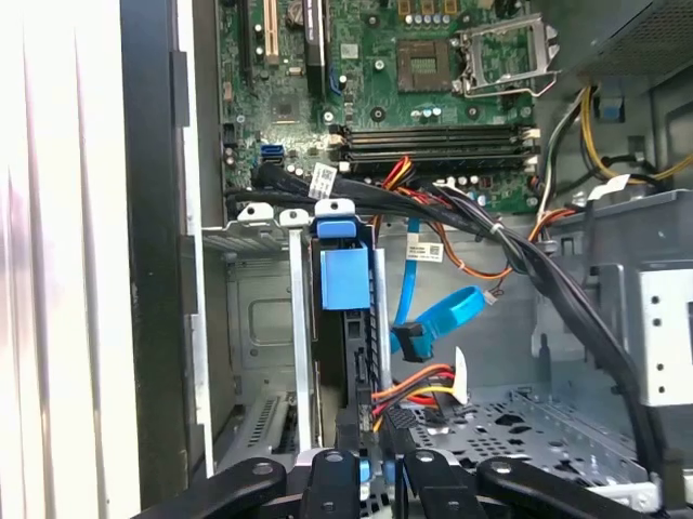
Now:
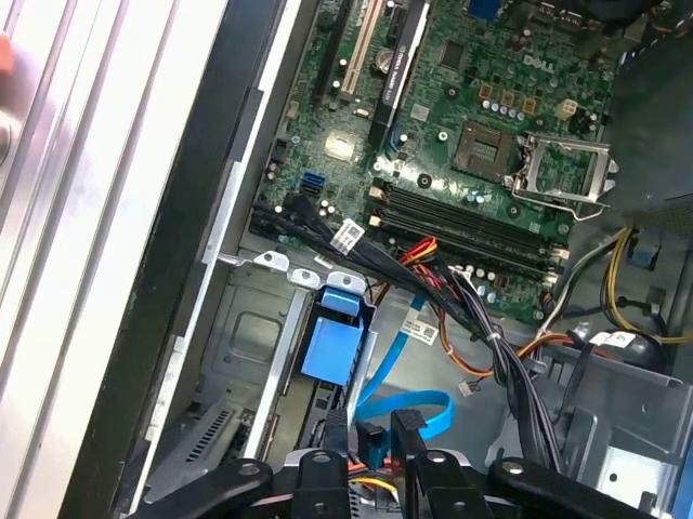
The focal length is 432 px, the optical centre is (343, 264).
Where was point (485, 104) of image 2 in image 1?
[408, 19]
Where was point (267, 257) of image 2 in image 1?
[250, 211]
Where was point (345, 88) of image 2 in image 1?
[269, 51]
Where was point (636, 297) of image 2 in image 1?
[618, 153]
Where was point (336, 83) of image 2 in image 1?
[259, 50]
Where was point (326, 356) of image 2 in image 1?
[341, 284]
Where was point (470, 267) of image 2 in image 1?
[451, 178]
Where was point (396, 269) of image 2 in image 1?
[381, 197]
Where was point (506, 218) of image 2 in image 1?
[468, 121]
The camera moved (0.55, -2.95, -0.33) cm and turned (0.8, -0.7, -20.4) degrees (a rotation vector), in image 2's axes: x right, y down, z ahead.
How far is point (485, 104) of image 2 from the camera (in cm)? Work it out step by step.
Match in image 1: (408, 19)
Lens distortion: small
Corrected for the turn = (408, 19) rotated by (-0.8, 0.7, 20.4) degrees = (493, 65)
Shift in y = 65 - 104 = -39 px
Pixels from centre = 65 - 264 = -199 px
Depth = (focal length * move down - pixels from centre * move ahead) / shift = (432 * (-2.95) - (-199) * (-0.33)) / (-39) = (-1274.4 - 65.67) / (-39) = -1340.07 / (-39) = 34.4 cm
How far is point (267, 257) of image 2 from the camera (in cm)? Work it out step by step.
Match in image 1: (250, 211)
Lens distortion: small
Corrected for the turn = (250, 211) rotated by (-0.8, 0.7, 20.4) degrees = (279, 189)
Shift in y = 189 - 257 = -68 px
Pixels from centre = 189 - 264 = -75 px
Depth = (focal length * move down - pixels from centre * move ahead) / shift = (432 * (-2.95) - (-75) * (-0.33)) / (-68) = (-1274.4 - 24.75) / (-68) = -1299.15 / (-68) = 19.1 cm
